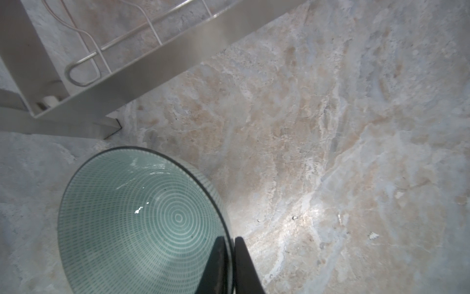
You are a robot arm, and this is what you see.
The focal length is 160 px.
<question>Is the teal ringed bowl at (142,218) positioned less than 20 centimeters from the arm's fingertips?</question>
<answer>Yes.</answer>
